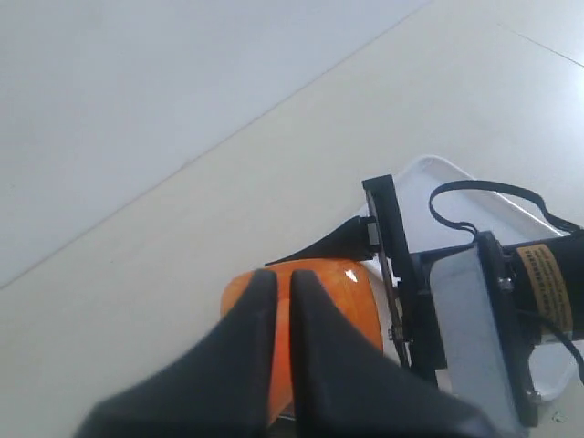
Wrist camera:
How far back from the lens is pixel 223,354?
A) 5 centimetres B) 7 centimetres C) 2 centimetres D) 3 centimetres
B
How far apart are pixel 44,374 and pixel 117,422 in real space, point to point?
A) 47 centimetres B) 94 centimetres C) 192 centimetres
A
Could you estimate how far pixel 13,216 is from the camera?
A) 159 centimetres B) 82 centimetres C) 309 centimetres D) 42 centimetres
D
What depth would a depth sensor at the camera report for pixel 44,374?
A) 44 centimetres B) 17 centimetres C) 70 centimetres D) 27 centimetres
A
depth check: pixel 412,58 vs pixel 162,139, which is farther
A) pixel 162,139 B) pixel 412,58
B
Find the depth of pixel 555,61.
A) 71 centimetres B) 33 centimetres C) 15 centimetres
A
